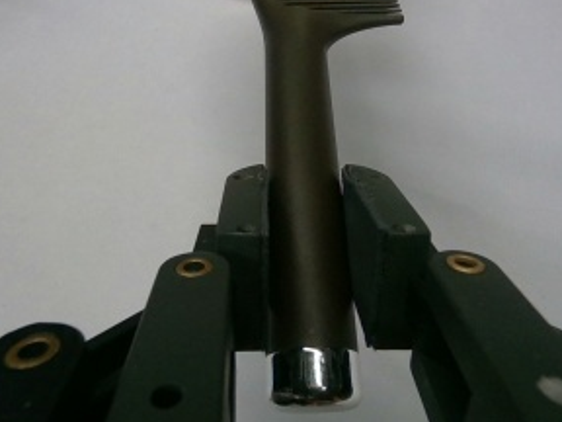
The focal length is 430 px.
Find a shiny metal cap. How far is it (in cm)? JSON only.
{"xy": [313, 372], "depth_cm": 7.3}
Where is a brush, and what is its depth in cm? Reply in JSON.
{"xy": [313, 10], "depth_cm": 12.5}
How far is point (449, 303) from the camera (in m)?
0.06
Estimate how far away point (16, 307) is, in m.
0.19
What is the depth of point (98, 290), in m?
0.18
